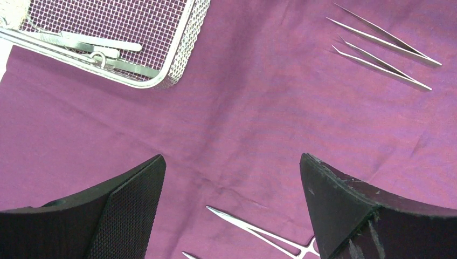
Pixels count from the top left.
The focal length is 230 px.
Seen from the wrist camera, the tweezers located at x=402, y=48 are offset from the fingertips by 186mm to the right.
The sideways correction needed to align the end effector with the cloth located at x=271, y=100 is 46mm to the right.
The fingertips would draw even with the tweezers located at x=402, y=48 after a forward move of 150mm.
The forward offset of the cloth located at x=271, y=100 from the gripper's fingertips along the gripper's axis is 121mm.
